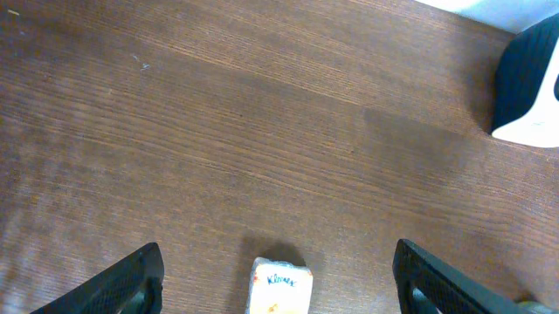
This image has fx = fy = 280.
The depth of the spot at pixel 493,23 is 343 mm.
The spot at pixel 48,295 appears at a camera distance of 237 mm.
From where the picture was taken, the spot at pixel 169,16 is about 287 mm away.
Seen from the camera, of the spot at pixel 520,229 and the spot at pixel 38,15 the further one is the spot at pixel 520,229.
Straight-line distance, the spot at pixel 38,15 to the spot at pixel 48,295: 257 mm.
Measured from the camera, the spot at pixel 331,139 is 294 mm away.
Seen from the camera, the spot at pixel 545,91 lies at a depth of 263 mm.
